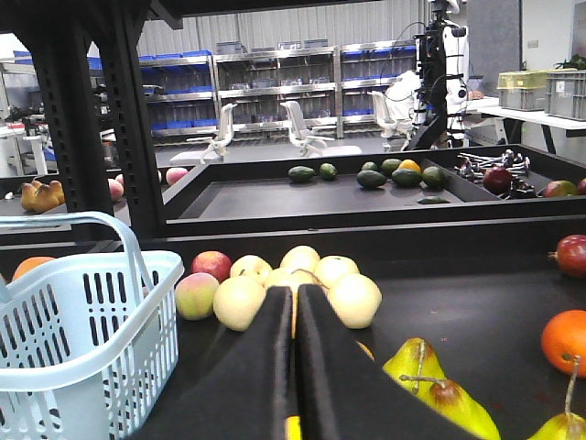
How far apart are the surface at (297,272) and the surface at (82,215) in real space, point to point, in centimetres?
35.6
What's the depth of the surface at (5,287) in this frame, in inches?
20.9
